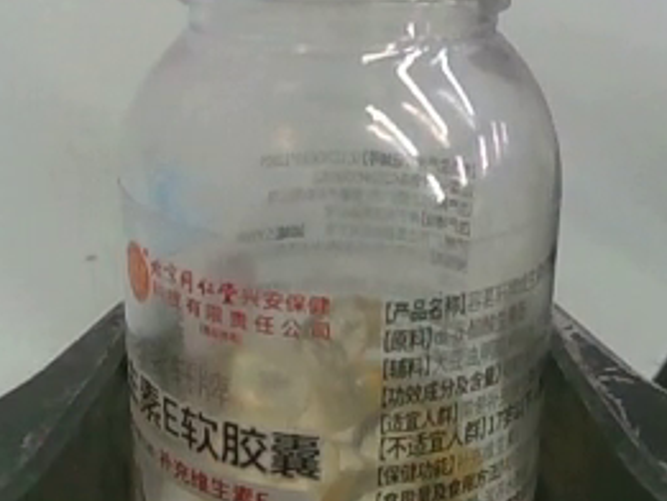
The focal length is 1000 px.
The range from the camera to the spot at x=364, y=226 is 9.8 centimeters.
Taking depth into account, the spot at x=52, y=438 and the spot at x=310, y=205 are 3.2 centimeters apart.
As for the spot at x=195, y=481 and the spot at x=6, y=277, the farther away is the spot at x=6, y=277.
